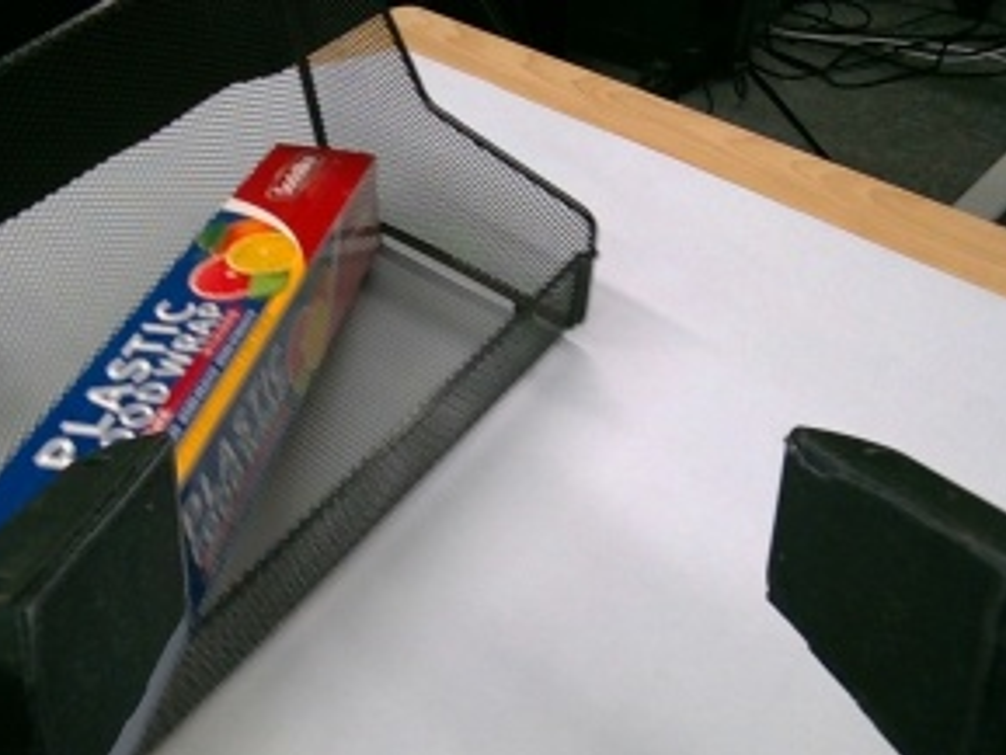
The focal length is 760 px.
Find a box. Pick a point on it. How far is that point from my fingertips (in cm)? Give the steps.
Where the fingertips would meet: pixel (472, 461), depth ≈ 11.2 cm
Box: pixel (200, 370), depth ≈ 24.6 cm
Ahead = object depth - fingertip depth = 24.6 - 11.2 = 13.4 cm
Right of the fingertips ≈ -7.8 cm
Down from the fingertips ≈ -2.2 cm
Total distance = √(ahead² + right² + down²) = √(13.4² + (-7.8)² + (-2.2)²) = 15.7 cm
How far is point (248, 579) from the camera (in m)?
0.249
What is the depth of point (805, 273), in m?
0.383
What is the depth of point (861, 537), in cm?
8.1
